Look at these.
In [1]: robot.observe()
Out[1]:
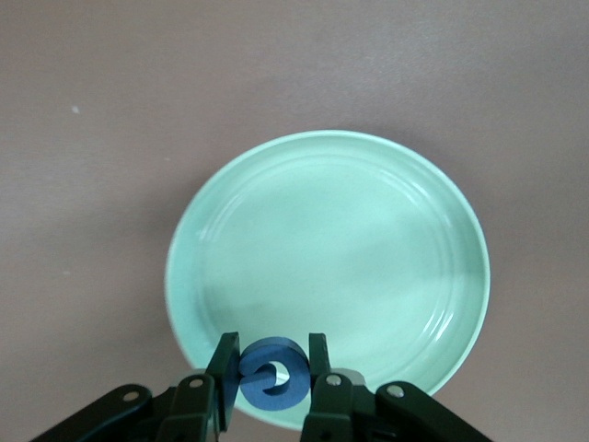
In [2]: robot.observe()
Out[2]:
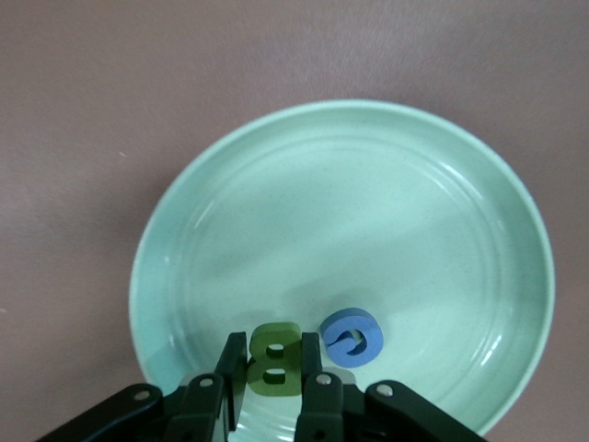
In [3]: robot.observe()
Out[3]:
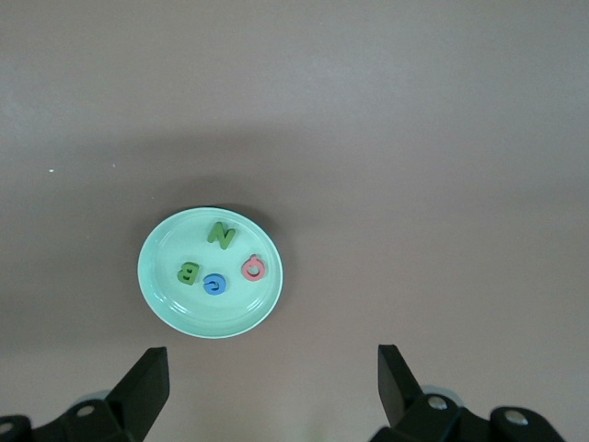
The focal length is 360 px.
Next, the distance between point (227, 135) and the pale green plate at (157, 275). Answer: Around 0.221 m
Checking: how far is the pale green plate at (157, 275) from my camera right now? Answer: Around 0.504 m
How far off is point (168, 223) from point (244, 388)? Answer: Around 0.303 m
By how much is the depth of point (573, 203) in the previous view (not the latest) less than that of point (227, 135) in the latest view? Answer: 0.281 m
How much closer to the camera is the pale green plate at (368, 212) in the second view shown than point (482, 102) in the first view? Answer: 0.040 m
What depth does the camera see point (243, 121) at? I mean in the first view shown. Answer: Around 0.222 m
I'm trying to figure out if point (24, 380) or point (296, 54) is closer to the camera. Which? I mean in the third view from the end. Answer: Point (296, 54)
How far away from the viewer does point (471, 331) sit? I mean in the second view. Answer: Around 0.190 m
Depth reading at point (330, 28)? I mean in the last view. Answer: Around 0.433 m
